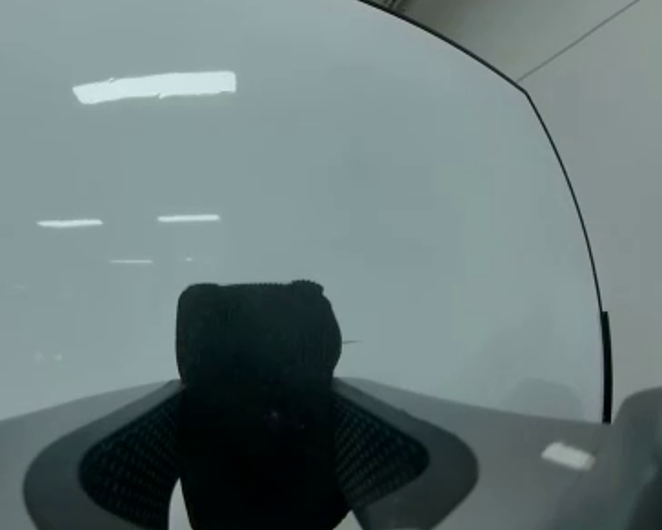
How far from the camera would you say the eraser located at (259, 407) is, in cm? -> Approx. 8.5 centimeters
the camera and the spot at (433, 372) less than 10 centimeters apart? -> No
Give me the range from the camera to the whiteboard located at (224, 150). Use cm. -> Approx. 18.1 centimeters
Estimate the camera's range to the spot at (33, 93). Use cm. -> Approx. 11.1 centimeters
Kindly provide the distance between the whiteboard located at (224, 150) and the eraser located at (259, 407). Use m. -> Approx. 0.173 meters
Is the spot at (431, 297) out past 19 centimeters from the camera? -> Yes
